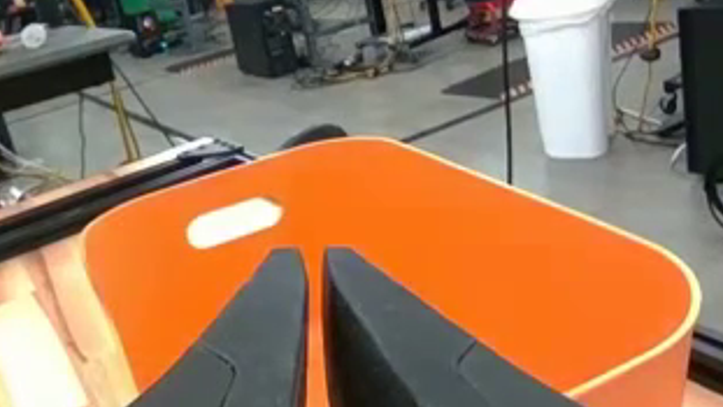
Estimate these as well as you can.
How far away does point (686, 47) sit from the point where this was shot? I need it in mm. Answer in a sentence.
Relative to the camera, point (686, 47) sits at a depth of 2228 mm.
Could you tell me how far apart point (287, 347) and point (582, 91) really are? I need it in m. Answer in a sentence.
The distance of point (287, 347) from point (582, 91) is about 2.491 m.
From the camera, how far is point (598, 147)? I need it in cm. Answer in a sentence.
Point (598, 147) lies at roughly 260.7 cm from the camera.
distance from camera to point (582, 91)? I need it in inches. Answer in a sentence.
Point (582, 91) is at a depth of 96.2 in.
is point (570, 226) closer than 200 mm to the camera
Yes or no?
No.
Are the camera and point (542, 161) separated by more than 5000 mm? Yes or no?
No.
